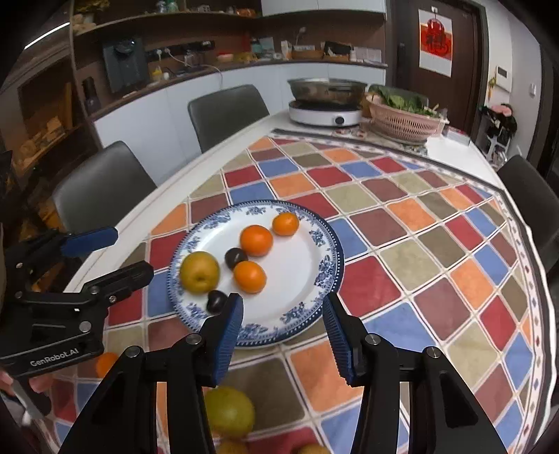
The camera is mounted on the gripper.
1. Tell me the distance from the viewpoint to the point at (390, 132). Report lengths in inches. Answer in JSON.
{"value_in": 20}
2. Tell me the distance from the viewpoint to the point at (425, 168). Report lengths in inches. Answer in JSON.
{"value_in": 16}
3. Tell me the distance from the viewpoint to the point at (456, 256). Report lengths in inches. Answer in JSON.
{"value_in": 9}
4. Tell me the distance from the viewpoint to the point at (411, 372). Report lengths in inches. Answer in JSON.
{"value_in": 2}
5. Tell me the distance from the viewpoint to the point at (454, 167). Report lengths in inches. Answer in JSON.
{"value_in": 17}
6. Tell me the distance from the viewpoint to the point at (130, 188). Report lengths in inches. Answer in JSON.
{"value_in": 24}
